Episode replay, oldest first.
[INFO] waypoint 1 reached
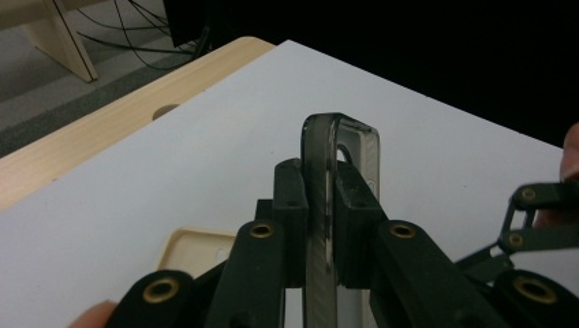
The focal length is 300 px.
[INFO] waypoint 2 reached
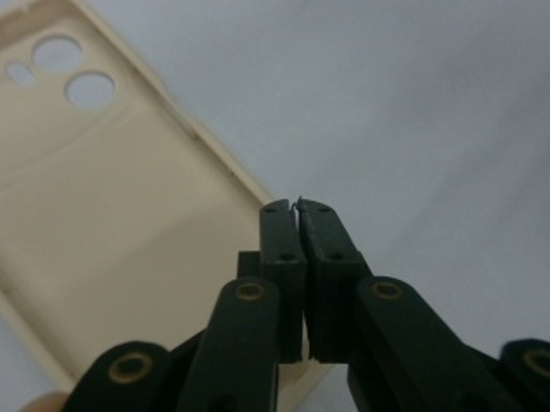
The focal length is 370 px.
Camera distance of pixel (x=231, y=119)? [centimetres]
About 14.7 centimetres.
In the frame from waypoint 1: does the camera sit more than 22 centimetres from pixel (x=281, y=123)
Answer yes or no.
Yes.
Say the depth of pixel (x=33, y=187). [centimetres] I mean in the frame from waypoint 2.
About 12.2 centimetres.
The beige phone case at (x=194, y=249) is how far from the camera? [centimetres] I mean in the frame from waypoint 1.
About 25.8 centimetres.
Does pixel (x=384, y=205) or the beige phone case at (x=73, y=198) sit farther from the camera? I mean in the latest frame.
Pixel (x=384, y=205).
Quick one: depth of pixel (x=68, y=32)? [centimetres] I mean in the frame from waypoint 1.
About 129.5 centimetres.
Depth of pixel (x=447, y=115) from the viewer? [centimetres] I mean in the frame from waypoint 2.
About 17.1 centimetres.
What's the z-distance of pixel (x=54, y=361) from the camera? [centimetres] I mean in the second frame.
About 10.6 centimetres.
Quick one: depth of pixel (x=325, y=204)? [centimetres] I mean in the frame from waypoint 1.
About 9.1 centimetres.
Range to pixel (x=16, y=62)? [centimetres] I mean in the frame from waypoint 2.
About 13.6 centimetres.
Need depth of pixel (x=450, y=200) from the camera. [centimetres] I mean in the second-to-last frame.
About 31.0 centimetres.
